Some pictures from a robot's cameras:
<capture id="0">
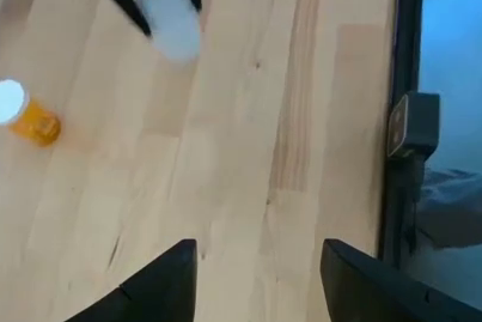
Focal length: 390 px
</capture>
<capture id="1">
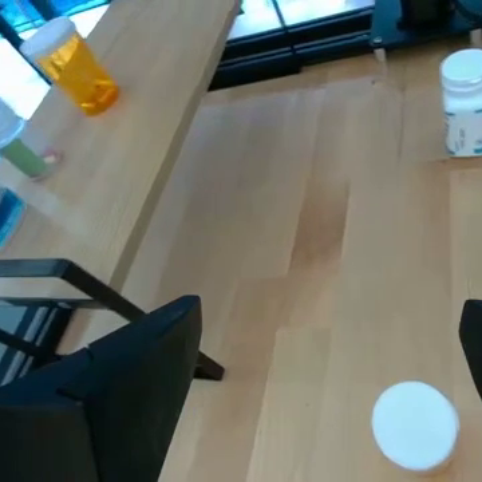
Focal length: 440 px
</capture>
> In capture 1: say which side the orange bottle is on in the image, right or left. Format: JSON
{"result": "left"}
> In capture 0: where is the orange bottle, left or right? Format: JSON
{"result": "left"}
